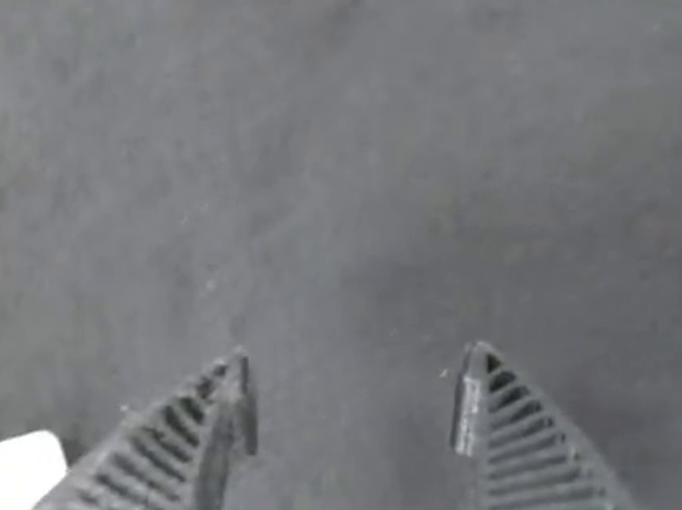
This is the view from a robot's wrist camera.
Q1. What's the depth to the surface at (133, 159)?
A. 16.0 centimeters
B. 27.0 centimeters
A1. A. 16.0 centimeters

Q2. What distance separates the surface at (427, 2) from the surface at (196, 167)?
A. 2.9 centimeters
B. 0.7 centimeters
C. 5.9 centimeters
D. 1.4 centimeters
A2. C. 5.9 centimeters

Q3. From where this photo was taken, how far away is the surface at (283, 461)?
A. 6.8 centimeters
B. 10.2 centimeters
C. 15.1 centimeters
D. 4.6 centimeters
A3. C. 15.1 centimeters

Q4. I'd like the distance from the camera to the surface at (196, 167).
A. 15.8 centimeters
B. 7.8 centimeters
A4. A. 15.8 centimeters

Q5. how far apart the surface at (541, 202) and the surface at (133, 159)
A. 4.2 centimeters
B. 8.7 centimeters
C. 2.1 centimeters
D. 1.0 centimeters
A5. B. 8.7 centimeters

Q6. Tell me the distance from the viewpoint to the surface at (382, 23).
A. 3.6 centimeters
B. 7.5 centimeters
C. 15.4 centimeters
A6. C. 15.4 centimeters

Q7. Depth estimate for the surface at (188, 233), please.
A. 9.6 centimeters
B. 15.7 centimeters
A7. B. 15.7 centimeters

